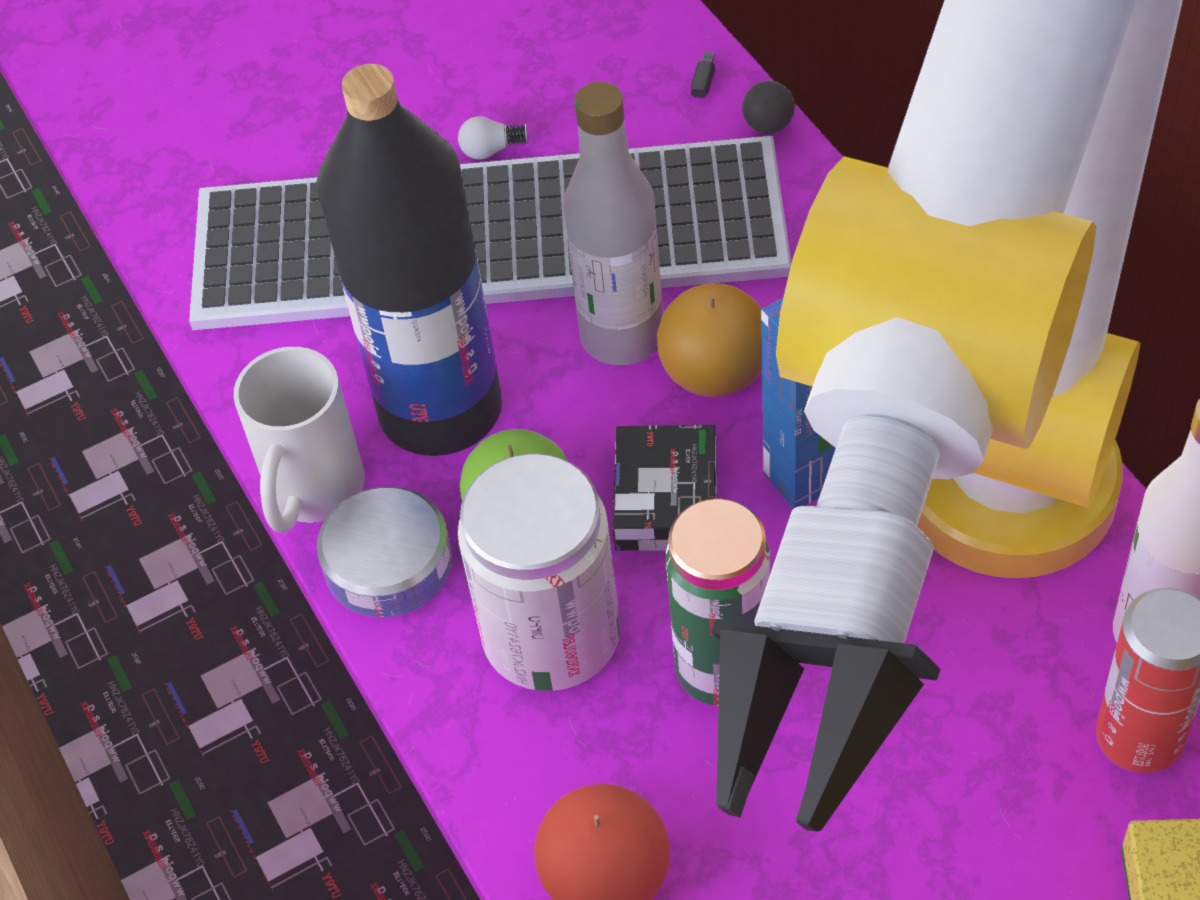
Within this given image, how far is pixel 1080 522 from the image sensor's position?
1322mm

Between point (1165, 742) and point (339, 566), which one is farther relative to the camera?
point (339, 566)

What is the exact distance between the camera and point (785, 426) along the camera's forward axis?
4.336 ft

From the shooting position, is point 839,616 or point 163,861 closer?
point 839,616

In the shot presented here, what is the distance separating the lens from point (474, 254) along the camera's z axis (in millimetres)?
1324

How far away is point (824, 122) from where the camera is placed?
2.291m

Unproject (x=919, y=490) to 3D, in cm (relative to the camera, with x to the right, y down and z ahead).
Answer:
(13.9, 1.8, 91.1)

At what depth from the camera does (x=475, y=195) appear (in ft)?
5.074

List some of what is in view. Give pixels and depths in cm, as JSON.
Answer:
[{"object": "can", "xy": [1152, 682], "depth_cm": 116.7}, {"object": "jar", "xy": [540, 571], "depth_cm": 120.6}]

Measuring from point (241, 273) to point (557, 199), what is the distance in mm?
237

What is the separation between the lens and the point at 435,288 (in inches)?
51.03

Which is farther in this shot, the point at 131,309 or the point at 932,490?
the point at 131,309

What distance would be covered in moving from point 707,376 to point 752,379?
1.42 inches

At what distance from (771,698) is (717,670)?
362 mm

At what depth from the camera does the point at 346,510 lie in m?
1.368

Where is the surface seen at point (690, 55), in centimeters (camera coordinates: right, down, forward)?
(7.1, -31.0, 164.0)

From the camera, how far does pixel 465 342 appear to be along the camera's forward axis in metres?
1.353

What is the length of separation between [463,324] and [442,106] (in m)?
0.345
